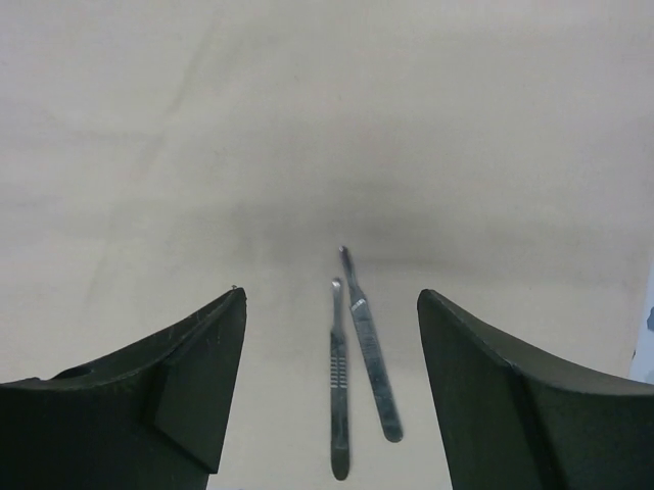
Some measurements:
[request] Need to know if point column 218, row 386 is further from the camera than point column 305, row 345.
[reply] No.
[request] How far do you reckon point column 218, row 386 is from point column 305, row 345? Answer in cm. Leave out the unit.
[reply] 11.4
[request] What distance is there between point column 320, row 160 and point column 62, row 101? Answer in cm. Leave out the unit.
[reply] 13.1
